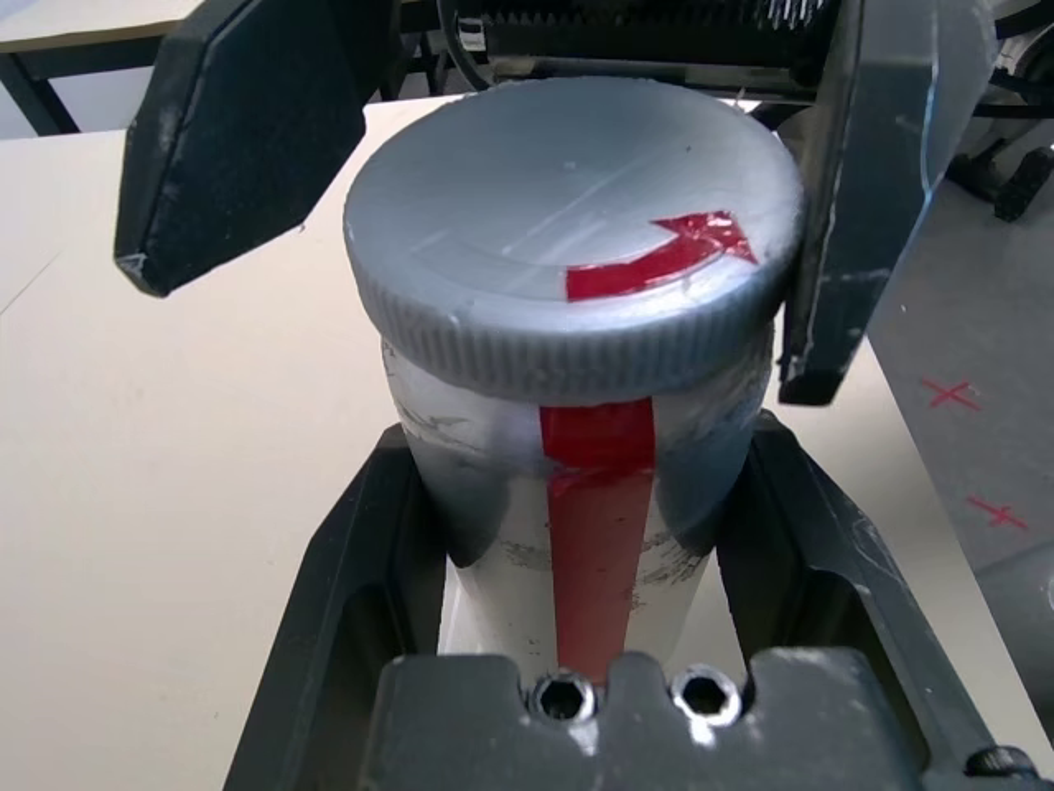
Jaw opening for the round grey cap located at 565,243? Reply in plain English.
5.4 centimeters wide.
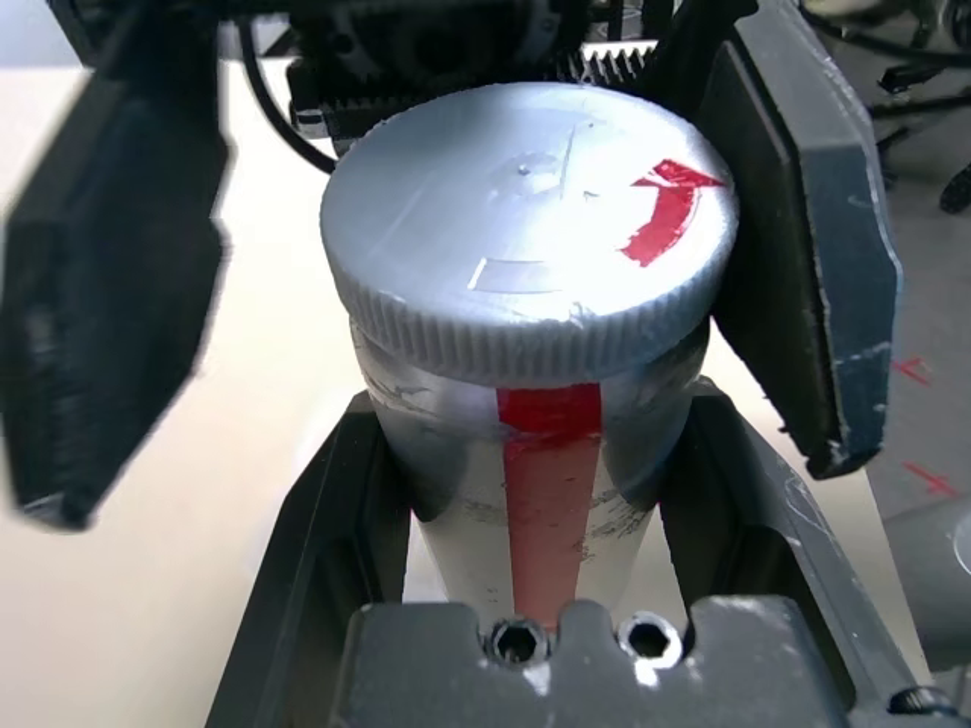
Jaw opening for the cap located at 524,234? Reply in plain English.
5.2 centimeters wide.
